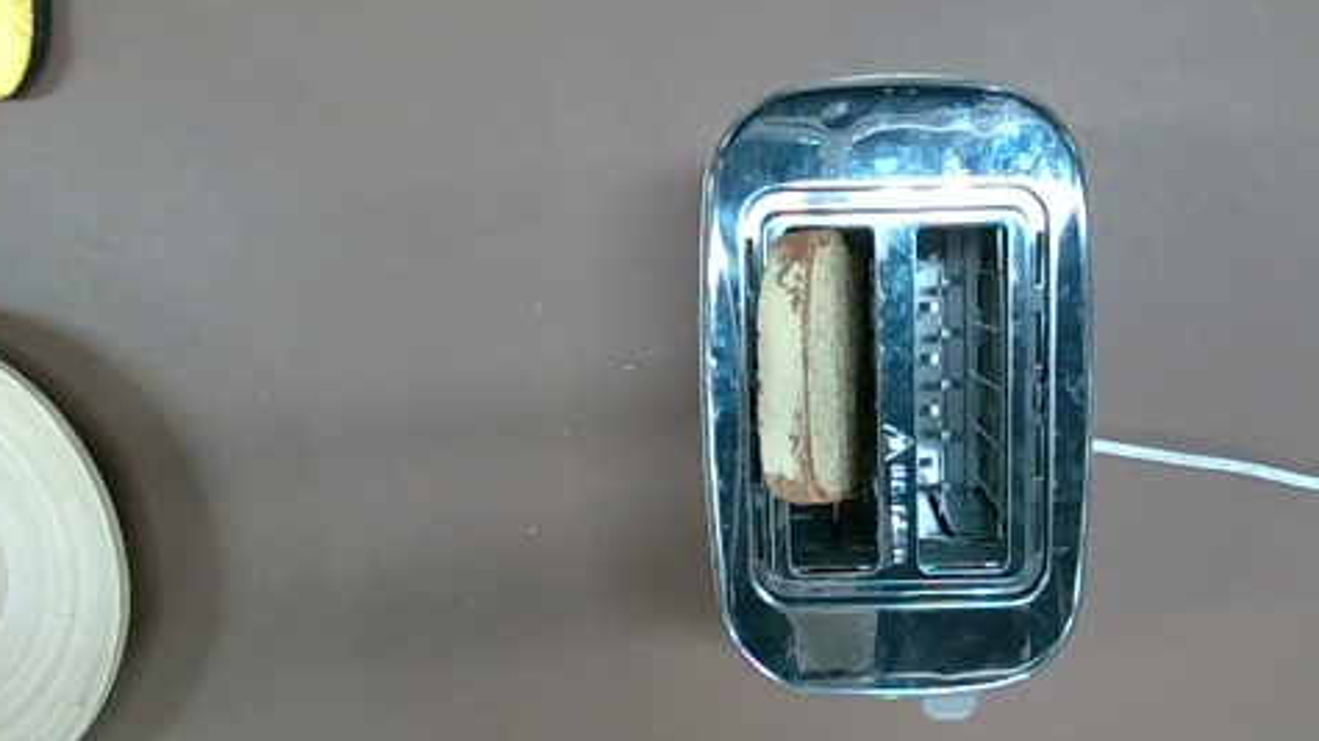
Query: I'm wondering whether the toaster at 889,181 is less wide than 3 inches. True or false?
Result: false
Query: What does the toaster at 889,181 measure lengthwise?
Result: 9.8 inches
